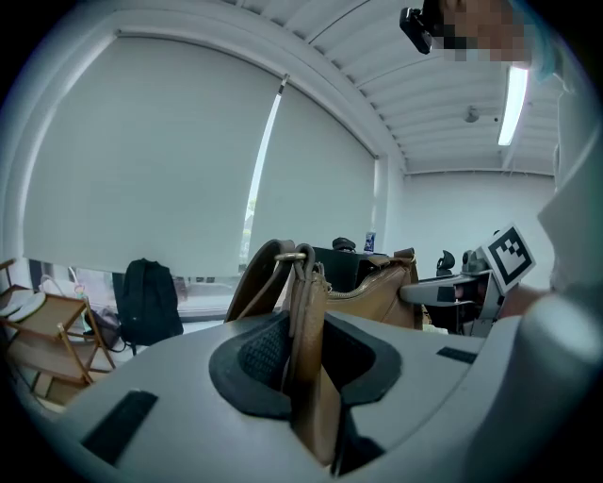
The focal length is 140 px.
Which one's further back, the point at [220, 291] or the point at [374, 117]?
The point at [374, 117].
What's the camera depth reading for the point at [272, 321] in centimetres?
About 8.3 cm.
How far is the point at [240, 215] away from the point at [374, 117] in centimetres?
About 215.1 cm.
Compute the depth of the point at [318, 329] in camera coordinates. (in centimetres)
About 8.6 cm.
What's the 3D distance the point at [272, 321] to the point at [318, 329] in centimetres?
About 3.1 cm.
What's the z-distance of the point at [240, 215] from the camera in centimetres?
About 92.2 cm.
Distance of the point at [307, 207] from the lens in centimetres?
About 123.8 cm.
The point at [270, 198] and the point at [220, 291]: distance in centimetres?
About 99.3 cm.
